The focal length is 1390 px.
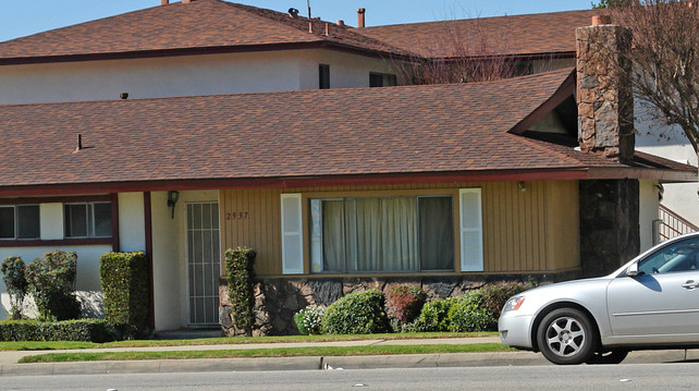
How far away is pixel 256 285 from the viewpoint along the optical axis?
23.6m

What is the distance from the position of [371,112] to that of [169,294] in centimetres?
501

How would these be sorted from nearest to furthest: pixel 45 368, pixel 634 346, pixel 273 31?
pixel 634 346, pixel 45 368, pixel 273 31

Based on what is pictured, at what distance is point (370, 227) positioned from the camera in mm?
23471

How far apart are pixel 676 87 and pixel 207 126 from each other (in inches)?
371

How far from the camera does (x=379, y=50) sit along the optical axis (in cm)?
3664

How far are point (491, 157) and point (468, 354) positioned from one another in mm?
5825

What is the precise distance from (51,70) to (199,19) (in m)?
4.02

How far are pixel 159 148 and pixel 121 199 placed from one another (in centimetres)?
139

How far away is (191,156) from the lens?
2472cm

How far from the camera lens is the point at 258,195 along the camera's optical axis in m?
24.0

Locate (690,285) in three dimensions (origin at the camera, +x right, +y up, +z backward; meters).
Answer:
(3.64, -0.96, -15.01)

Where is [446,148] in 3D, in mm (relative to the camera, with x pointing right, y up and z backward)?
(1618, 779, -23187)

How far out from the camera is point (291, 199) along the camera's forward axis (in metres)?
23.7

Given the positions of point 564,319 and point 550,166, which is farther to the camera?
point 550,166

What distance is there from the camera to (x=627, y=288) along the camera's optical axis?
1524 cm

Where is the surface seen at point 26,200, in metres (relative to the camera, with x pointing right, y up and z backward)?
(-5.79, -0.10, -24.93)

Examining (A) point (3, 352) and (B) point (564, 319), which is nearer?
(B) point (564, 319)

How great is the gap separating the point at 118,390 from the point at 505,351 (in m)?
5.07

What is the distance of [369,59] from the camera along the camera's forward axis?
36.7 metres

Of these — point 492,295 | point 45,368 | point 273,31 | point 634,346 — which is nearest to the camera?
point 634,346

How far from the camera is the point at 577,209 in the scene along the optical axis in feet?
78.7

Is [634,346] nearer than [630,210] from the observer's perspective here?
Yes
